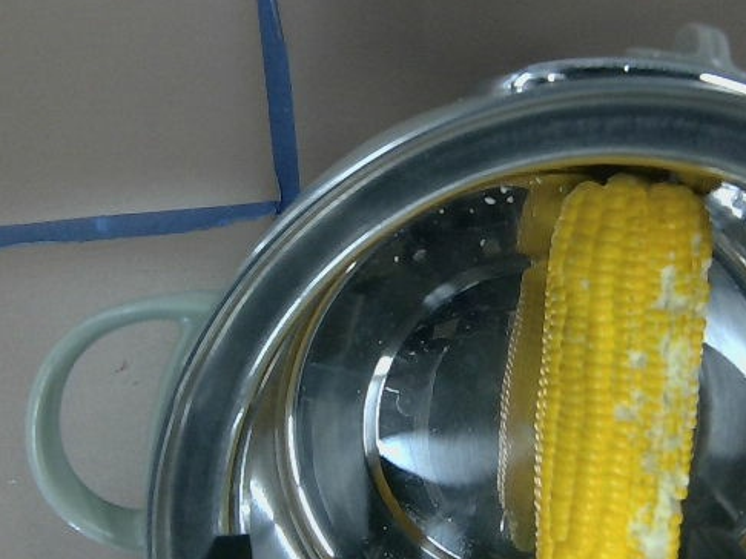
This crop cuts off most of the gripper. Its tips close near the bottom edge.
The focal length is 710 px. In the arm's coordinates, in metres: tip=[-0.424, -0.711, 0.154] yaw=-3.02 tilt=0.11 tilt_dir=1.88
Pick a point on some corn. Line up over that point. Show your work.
Corn: at (631, 243)
Spot straight below the gripper: (434, 373)
Error right in the image: about 0.053 m
Error up in the image: about 0.060 m
Image right, in the arm's axes = (cos(yaw), sin(yaw)) = (cos(-3.02), sin(-3.02)) = (-0.993, -0.121)
Image up, in the arm's axes = (-sin(yaw), cos(yaw)) = (0.121, -0.993)
Move = error right * image right + error up * image up = 0.053 * (-0.993, -0.121) + 0.060 * (0.121, -0.993) = (-0.045, -0.066) m
Goal = tip + move = (-0.424, -0.711) + (-0.045, -0.066) = (-0.469, -0.777) m
Distance to move = sqrt((-0.045)^2 + (-0.066)^2) = 0.080 m
Lined up before moving (within 0.02 m)? 0.080 >= 0.02, so no
